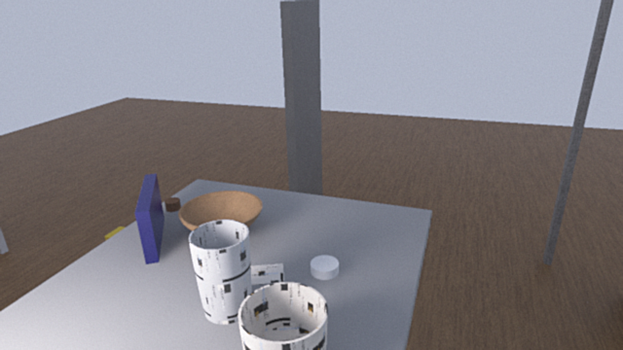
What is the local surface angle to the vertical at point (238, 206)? 42 deg
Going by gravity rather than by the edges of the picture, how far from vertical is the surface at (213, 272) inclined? 2 deg
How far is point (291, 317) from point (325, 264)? 13.9 centimeters
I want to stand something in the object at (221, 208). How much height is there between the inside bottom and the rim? 5.5 centimeters
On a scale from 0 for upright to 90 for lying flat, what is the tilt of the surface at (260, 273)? 90 deg
